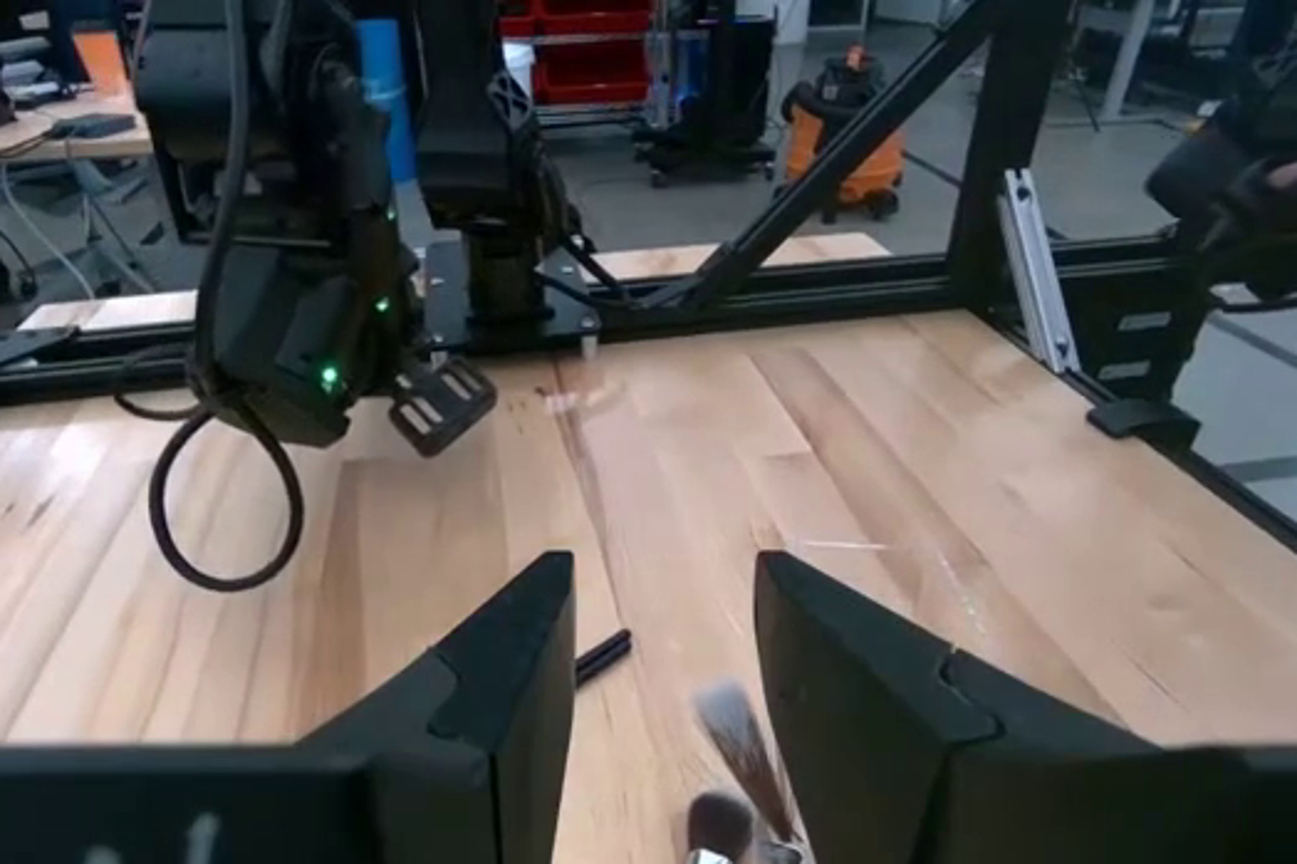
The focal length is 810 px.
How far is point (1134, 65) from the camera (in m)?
4.23
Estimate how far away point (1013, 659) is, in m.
0.34
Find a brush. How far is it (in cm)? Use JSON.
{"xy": [719, 815], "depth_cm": 27.7}
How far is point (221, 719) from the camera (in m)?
0.33
